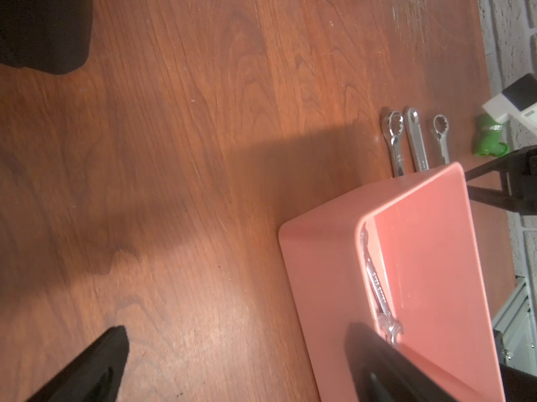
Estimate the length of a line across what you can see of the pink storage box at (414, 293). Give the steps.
Actual size: about 17.1 cm
Endpoints: (299, 314), (482, 281)
Size in the image = sqrt((482 - 299)^2 + (314 - 281)^2) = 186 px
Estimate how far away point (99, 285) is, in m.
0.140
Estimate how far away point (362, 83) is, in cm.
27.8
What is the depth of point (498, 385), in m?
0.211
